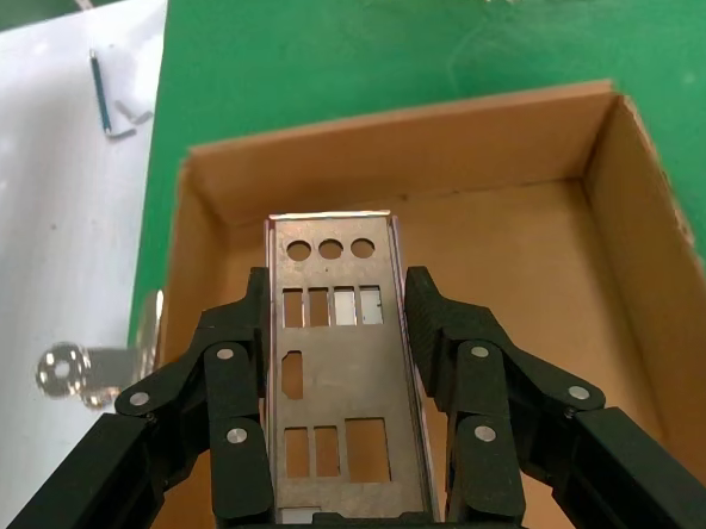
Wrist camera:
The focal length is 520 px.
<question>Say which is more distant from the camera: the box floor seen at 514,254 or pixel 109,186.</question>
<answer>Pixel 109,186</answer>
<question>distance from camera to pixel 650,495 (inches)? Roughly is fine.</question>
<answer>3 in</answer>
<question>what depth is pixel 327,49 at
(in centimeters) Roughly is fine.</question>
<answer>32 cm</answer>
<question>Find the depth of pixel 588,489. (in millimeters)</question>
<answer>100 mm</answer>
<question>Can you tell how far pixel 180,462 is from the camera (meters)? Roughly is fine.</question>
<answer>0.11 m</answer>
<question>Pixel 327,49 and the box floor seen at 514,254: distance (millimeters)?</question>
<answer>171 mm</answer>
